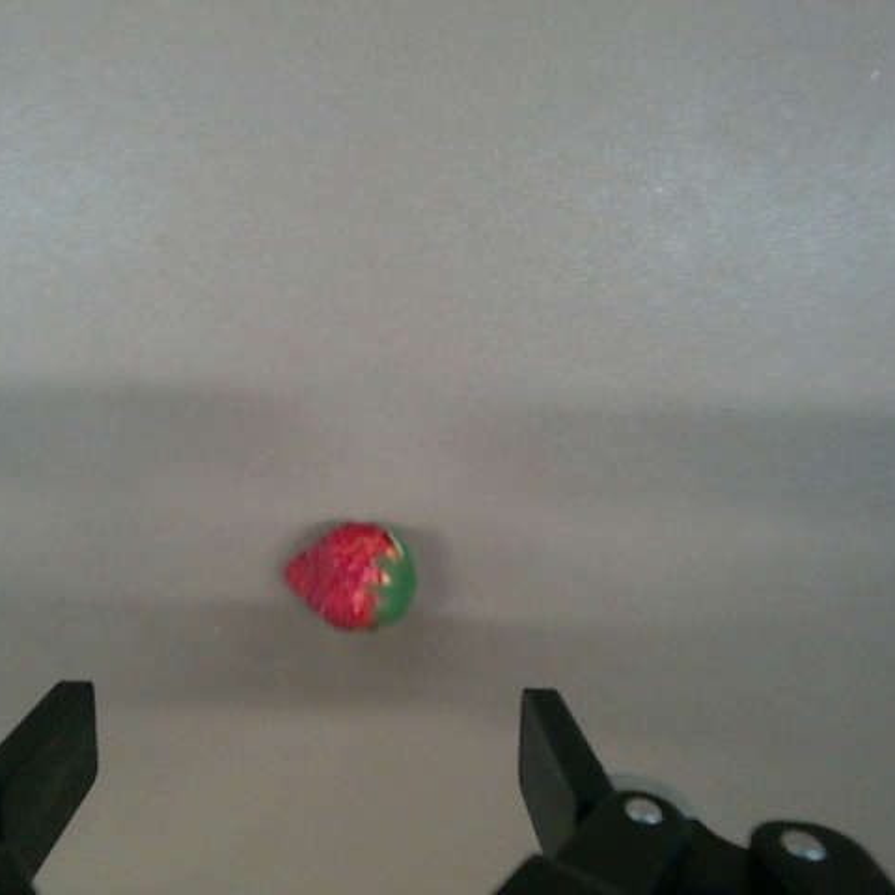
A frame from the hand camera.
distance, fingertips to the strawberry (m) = 0.05
